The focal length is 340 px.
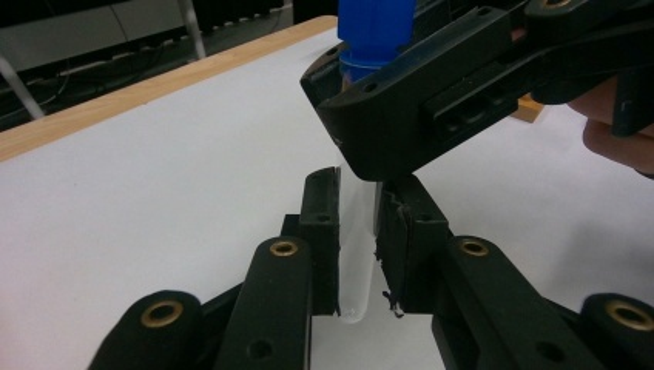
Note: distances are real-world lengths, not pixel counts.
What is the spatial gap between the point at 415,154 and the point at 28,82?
7.236 feet

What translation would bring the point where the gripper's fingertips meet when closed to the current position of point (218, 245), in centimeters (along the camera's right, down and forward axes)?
(-8.3, 3.3, 11.1)

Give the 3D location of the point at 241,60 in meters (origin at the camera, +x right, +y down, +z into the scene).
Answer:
(-0.124, -0.180, 0.481)

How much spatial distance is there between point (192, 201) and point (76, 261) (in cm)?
8.1

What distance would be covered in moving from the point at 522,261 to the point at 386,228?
0.572 ft

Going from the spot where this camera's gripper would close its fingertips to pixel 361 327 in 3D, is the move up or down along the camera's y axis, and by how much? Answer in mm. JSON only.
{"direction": "down", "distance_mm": 71}

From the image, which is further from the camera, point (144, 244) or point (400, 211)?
point (144, 244)

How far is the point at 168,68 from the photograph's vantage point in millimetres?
1808

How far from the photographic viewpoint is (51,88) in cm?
162.3

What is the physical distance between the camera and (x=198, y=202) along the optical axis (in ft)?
0.830

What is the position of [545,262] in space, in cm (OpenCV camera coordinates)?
(14.1, 5.0, 21.5)

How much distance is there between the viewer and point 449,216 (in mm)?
243

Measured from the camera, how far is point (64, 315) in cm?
18.9

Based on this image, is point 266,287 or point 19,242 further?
point 19,242

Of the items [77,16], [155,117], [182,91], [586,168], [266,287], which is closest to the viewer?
[266,287]

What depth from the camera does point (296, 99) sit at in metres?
0.361

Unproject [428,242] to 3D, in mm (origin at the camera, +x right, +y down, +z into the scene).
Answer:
(23, 13, 75)

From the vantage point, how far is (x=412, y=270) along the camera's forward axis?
0.255 feet

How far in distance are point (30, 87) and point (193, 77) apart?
5.807 ft

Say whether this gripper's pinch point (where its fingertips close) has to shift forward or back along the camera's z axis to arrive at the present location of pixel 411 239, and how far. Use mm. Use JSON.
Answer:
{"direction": "back", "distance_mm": 38}

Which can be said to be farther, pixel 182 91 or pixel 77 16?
pixel 77 16

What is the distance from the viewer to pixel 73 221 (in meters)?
0.240

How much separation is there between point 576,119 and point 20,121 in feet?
6.356

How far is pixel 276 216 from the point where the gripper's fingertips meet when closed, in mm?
138

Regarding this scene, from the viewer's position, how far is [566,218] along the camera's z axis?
242 millimetres

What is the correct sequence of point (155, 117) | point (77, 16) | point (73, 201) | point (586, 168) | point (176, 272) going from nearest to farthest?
point (176, 272) < point (73, 201) < point (586, 168) < point (155, 117) < point (77, 16)

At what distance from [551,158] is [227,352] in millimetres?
325
